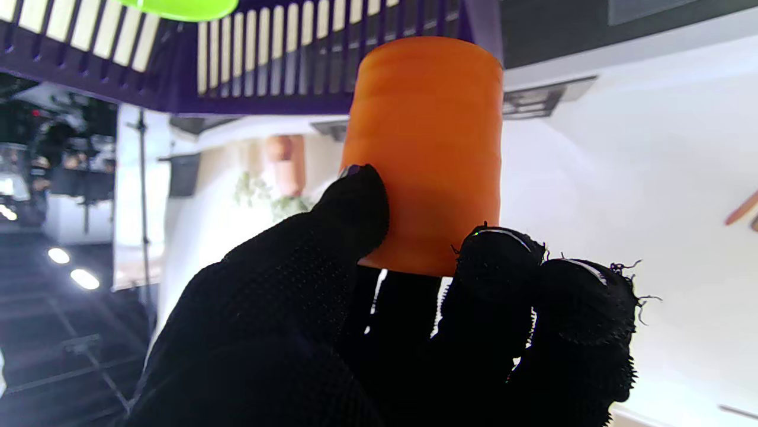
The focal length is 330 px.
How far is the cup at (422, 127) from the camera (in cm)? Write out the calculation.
Actual size ≈ 8.9 cm
Endpoints: (418, 274), (425, 36)
Size in the image = √((425 − 418)² + (274 − 36)²) = 238 px
Depth = focal length × actual size ÷ size in the image = 330 × 8.9 ÷ 238 = 12.3 cm
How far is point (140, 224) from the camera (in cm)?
259.7
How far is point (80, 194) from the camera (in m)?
2.96
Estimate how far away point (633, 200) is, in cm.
37.0
